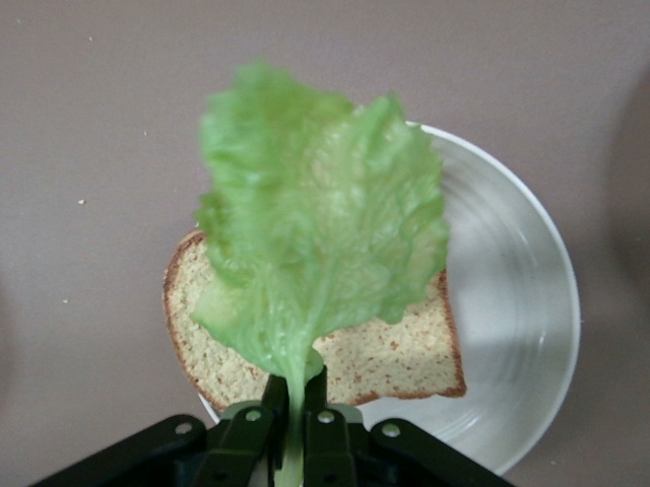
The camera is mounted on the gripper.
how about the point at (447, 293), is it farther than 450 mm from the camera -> No
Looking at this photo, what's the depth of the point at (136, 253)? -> Close to 24.4 cm.
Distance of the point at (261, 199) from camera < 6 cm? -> No
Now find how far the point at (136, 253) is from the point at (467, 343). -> Straight line: 20.2 cm.
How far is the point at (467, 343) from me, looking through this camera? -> 20.7 cm.
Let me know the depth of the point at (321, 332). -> 13.8 cm, roughly.
